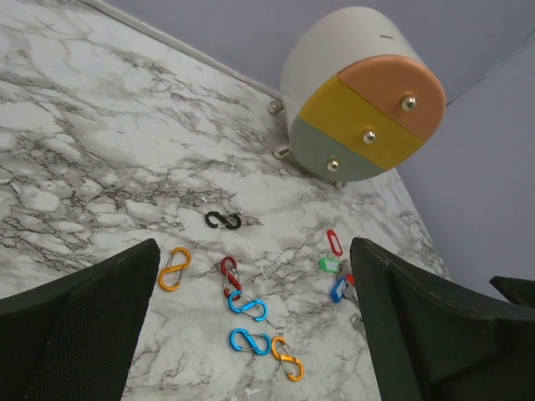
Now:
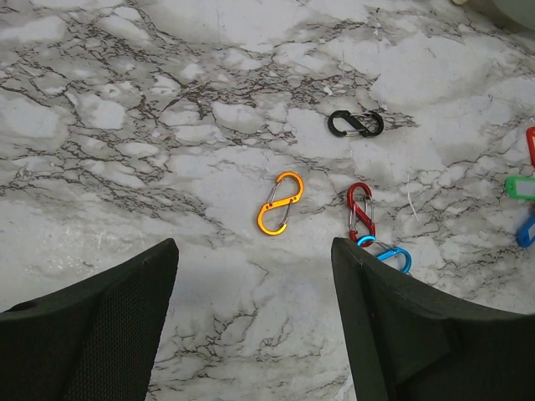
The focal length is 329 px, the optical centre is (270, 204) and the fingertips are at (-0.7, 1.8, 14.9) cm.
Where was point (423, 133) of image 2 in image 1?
[266, 229]
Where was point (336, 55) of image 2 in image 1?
[208, 179]
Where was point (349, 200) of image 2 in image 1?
[222, 268]
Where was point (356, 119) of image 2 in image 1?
[223, 218]
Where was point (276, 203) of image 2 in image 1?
[172, 268]
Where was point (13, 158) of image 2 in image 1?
out of view
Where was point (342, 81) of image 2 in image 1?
[213, 194]
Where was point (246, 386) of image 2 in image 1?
out of view
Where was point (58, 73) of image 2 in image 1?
[6, 170]
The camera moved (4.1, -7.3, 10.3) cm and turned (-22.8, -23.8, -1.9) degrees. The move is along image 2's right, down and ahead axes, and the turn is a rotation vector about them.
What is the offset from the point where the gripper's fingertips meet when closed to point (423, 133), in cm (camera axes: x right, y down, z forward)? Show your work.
Match in image 1: (266, 229)
Lens distortion: small
With the camera's turn undone = (266, 229) rotated by (22.8, 23.8, 1.9) degrees = (418, 91)
Parallax in y = 91 - 133 = -42 px
Pixels from centre = 91 - 204 = -113 px
Depth = (focal length * move down - pixels from centre * move ahead) / parallax = (329 * (-7.3) - (-113) * 10.3) / (-42) = (-2401.7 - (-1163.9)) / (-42) = -1237.8 / (-42) = 29.5 cm
Right of the camera: about 13.8 cm
Down from the camera: about -6.5 cm
Offset = (right, down, depth) - fingertips = (13.8, -6.5, 29.5) - (-0.7, 1.8, 14.9) = (14.5, -8.3, 14.6) cm
Between the fingers? no
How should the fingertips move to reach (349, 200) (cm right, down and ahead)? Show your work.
Match in image 1: (222, 268)
Lens distortion: small
With the camera's turn undone = (222, 268) rotated by (22.8, 23.8, 1.9) degrees = (363, 134)
Parallax in y = 134 - 200 = -66 px
Pixels from centre = 134 - 204 = -70 px
Depth = (focal length * move down - pixels from centre * move ahead) / parallax = (329 * (-7.3) - (-70) * 10.3) / (-66) = (-2401.7 - (-721)) / (-66) = -1680.7 / (-66) = 25.5 cm
Right of the camera = (x - centre x) * depth / focal length = (349 - 270) * 25.5 / 329 = 6.1 cm
Down from the camera = (y - centre y) * depth / focal length = (200 - 204) * 25.5 / 329 = -0.3 cm
Offset = (right, down, depth) - fingertips = (6.1, -0.3, 25.5) - (-0.7, 1.8, 14.9) = (6.8, -2.1, 10.6) cm
Between the fingers? no
